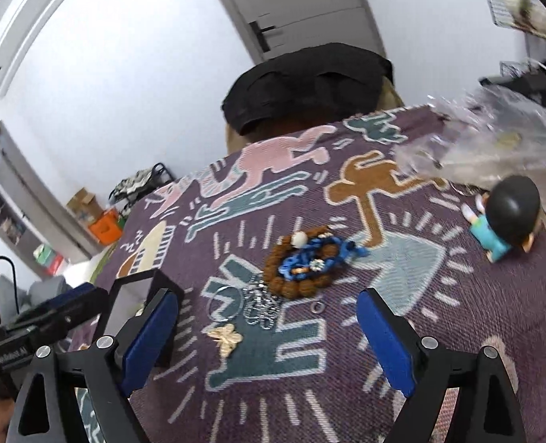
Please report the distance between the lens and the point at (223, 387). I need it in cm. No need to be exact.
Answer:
20 cm.
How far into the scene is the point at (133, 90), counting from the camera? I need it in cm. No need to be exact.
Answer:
Estimated at 144 cm.
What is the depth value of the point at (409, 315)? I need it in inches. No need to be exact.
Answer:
It's 7 in away.
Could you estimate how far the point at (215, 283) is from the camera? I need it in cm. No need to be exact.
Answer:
Close to 31 cm.
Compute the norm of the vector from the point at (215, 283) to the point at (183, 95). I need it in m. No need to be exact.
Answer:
About 1.66 m, straight-line.
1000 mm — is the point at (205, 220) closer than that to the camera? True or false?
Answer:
true
